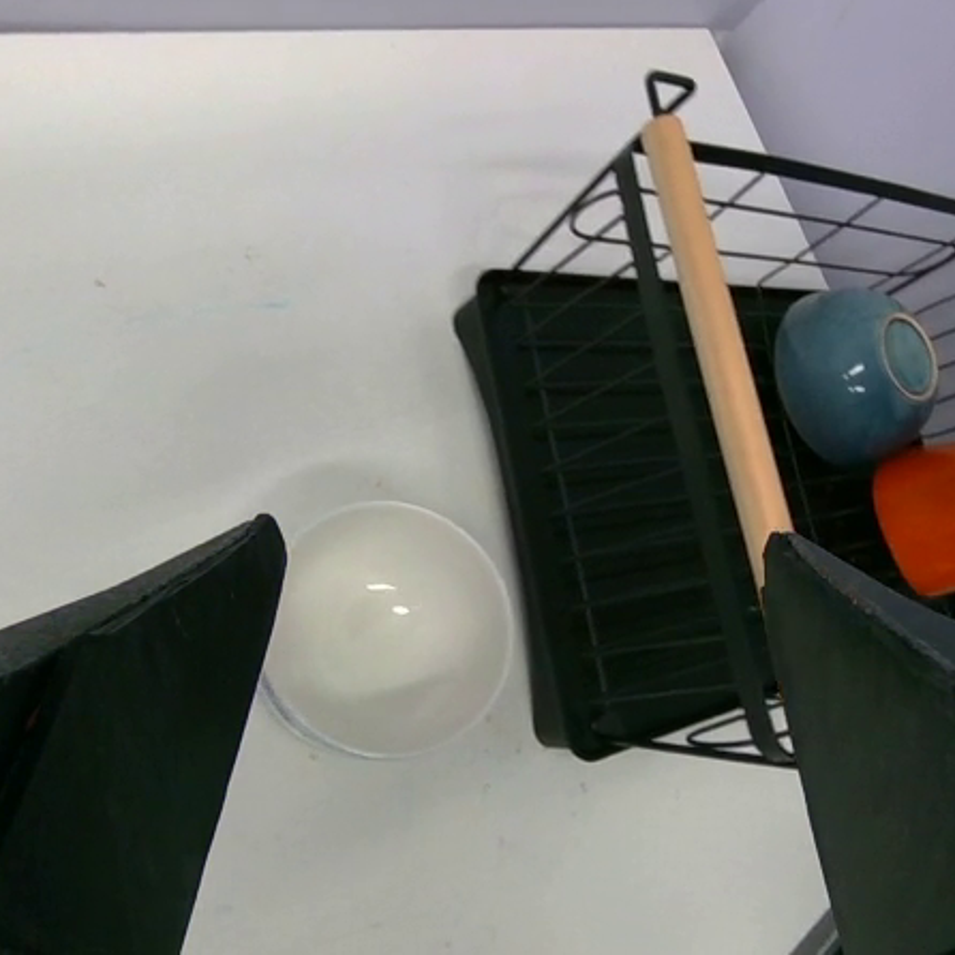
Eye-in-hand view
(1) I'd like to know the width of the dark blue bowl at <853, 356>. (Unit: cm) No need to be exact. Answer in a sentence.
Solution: The breadth of the dark blue bowl at <853, 356> is about 12 cm.
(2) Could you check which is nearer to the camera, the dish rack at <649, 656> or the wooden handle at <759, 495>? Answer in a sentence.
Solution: Between the dish rack at <649, 656> and the wooden handle at <759, 495>, the lens is nearest to the wooden handle.
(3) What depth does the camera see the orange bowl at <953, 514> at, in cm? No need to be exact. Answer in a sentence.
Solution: The orange bowl at <953, 514> is at a depth of 59 cm.
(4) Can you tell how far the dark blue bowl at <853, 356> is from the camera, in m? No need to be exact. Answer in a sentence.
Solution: Seen from the camera, the dark blue bowl at <853, 356> lies at a depth of 0.59 m.
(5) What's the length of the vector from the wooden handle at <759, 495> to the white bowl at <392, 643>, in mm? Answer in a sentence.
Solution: As the crow flies, the wooden handle at <759, 495> to the white bowl at <392, 643> is 210 mm.
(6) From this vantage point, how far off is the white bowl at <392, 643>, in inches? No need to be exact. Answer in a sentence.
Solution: The distance from the camera to the white bowl at <392, 643> is 17 in.
